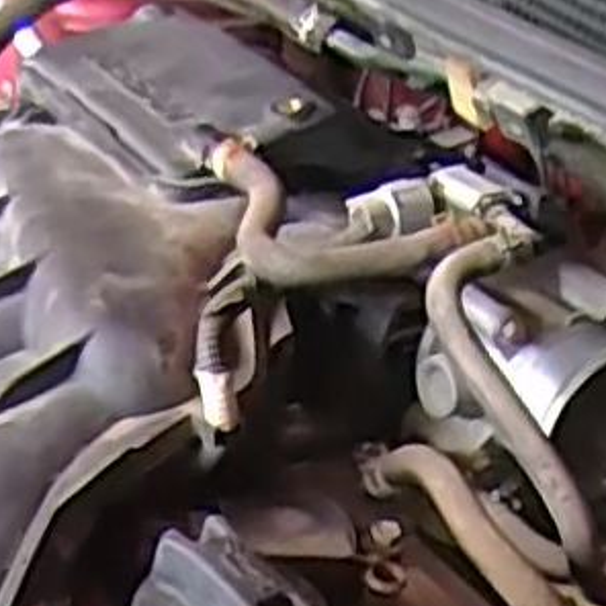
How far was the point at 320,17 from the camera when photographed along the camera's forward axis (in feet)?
2.045

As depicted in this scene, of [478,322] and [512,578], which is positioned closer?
[512,578]

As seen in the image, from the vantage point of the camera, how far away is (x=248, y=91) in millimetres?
578

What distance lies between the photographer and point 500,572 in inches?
16.64

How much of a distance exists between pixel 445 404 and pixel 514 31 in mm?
144

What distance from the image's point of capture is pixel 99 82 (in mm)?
597

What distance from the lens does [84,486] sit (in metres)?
0.424

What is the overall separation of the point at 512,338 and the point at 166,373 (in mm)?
130

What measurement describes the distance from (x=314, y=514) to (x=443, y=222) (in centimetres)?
11.6

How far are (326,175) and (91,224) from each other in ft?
0.369

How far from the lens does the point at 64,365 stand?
0.445m

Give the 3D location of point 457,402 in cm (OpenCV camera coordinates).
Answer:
(5.8, 3.8, 49.8)

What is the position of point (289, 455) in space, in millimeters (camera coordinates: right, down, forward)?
(-5, 59, 511)

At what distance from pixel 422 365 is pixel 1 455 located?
0.163 meters

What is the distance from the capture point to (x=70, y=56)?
0.603 m

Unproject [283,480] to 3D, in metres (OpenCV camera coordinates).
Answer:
(-0.007, 0.068, 0.507)

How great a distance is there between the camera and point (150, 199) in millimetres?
521

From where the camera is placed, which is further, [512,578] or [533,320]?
[533,320]

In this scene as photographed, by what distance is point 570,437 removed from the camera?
1.582 feet

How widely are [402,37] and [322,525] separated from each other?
186mm
